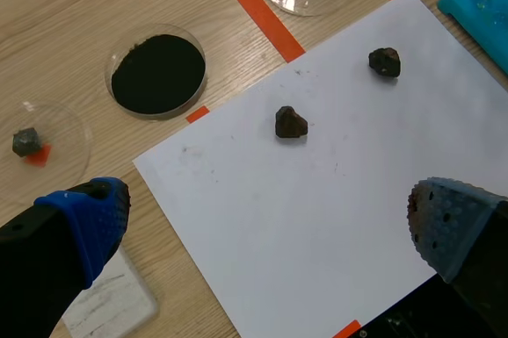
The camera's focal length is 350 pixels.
### Hey, how wide's the small dark brown rough stone near x=291, y=124? (Unit: centimetres) Tell me briefly.
Maybe 2.4cm.

